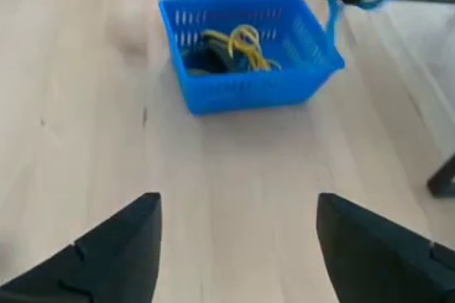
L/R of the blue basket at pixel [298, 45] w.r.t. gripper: right
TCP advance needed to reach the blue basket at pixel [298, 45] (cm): 33.5
